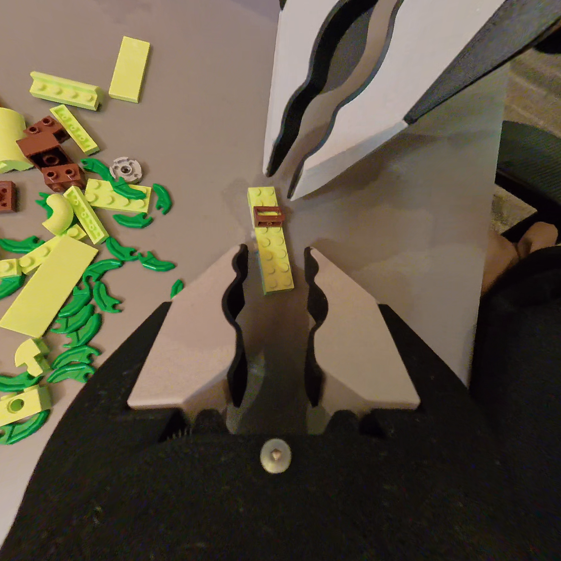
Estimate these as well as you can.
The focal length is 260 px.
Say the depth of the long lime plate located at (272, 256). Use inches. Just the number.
5.9
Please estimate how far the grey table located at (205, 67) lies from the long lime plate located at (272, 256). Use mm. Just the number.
147
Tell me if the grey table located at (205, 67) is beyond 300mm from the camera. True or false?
false
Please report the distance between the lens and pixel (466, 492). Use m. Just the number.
0.049
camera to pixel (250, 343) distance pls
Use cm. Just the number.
14.4
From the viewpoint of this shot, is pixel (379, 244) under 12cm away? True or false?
false
